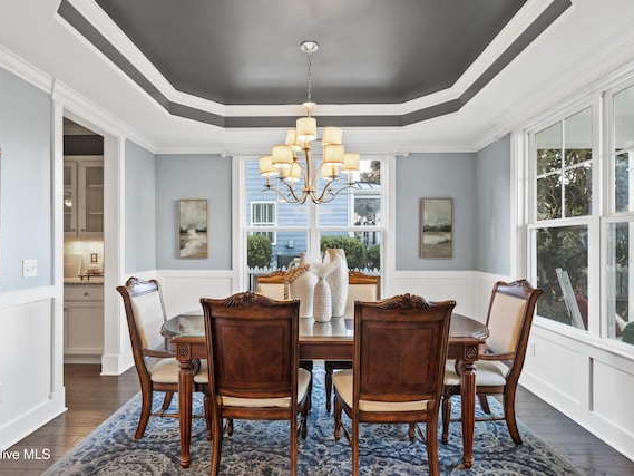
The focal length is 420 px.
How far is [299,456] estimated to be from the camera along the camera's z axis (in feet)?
8.20

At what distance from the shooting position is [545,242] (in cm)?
371

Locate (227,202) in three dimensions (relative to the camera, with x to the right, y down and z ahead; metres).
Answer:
(-1.09, -0.44, 5.12)

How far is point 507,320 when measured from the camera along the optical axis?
9.10ft

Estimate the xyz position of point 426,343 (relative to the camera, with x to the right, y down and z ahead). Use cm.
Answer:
(54, 52, 209)

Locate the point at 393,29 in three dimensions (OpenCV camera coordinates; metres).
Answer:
(0.52, -1.43, 2.90)

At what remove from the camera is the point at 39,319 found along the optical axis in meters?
2.94

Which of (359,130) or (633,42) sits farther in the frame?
(359,130)

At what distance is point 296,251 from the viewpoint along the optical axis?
5.22 meters

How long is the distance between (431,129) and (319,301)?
2.62 meters

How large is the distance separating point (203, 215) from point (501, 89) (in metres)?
3.46

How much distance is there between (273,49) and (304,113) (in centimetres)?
126

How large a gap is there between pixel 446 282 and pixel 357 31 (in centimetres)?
312

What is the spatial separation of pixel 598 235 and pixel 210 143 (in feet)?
12.8

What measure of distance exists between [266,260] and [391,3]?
3322 mm

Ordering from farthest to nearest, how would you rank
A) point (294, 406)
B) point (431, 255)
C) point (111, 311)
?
1. point (431, 255)
2. point (111, 311)
3. point (294, 406)

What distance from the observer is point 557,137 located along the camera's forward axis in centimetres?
352

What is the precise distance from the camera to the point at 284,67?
3.49 metres

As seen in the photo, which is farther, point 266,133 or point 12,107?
point 266,133

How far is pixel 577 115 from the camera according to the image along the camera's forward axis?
3.22 meters

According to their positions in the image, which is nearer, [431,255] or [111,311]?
[111,311]

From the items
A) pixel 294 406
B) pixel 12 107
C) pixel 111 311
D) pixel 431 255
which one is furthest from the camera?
pixel 431 255

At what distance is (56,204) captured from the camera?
3.16 metres
